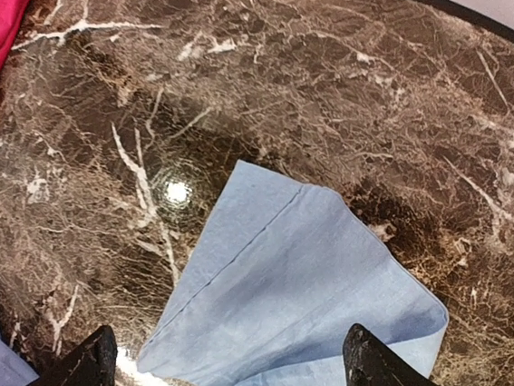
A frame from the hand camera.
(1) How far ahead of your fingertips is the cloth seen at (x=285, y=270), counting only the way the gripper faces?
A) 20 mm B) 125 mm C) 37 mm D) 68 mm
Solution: D)
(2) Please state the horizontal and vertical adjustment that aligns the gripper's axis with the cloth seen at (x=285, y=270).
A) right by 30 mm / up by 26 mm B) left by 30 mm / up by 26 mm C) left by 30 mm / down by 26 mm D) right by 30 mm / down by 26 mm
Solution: D)
